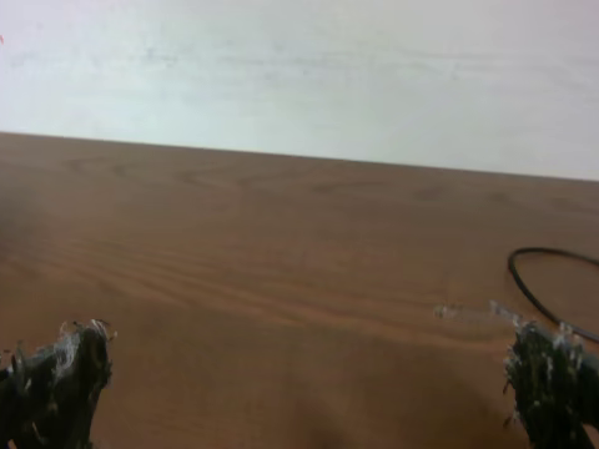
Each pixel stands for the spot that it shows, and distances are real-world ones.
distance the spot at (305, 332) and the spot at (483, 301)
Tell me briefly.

Around 0.161 meters.

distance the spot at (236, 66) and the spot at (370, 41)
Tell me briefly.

Around 0.197 meters.

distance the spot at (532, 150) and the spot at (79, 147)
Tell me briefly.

Around 0.713 meters.

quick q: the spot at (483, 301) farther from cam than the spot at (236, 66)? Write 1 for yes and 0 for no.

0

